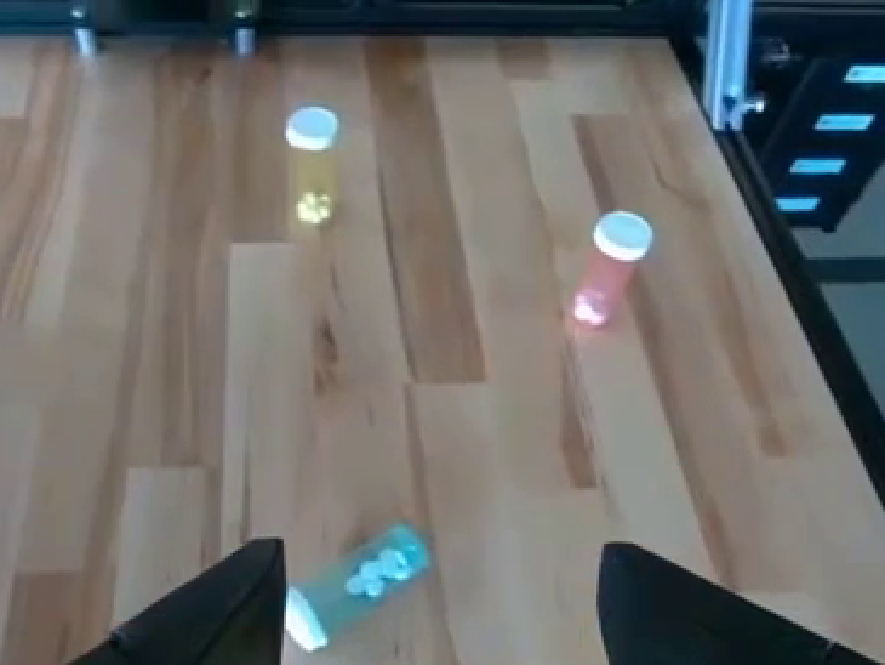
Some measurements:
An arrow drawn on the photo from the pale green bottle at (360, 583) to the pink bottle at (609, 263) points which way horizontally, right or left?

Right.

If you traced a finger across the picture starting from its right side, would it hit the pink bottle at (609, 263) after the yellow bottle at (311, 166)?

No.

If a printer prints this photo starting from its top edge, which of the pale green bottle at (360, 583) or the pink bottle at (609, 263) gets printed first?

The pink bottle.

